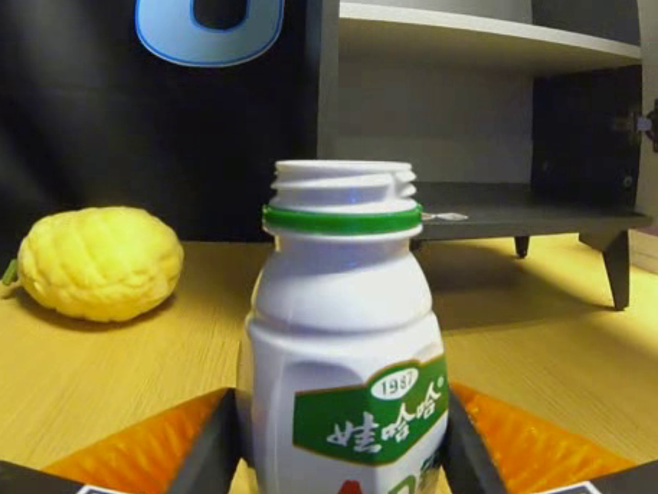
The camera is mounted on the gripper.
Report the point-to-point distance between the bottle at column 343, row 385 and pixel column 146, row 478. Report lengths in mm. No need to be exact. My estimate is 53 mm.
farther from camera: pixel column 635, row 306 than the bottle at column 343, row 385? Yes
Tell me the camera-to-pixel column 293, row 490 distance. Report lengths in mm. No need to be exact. About 109 mm from the camera.
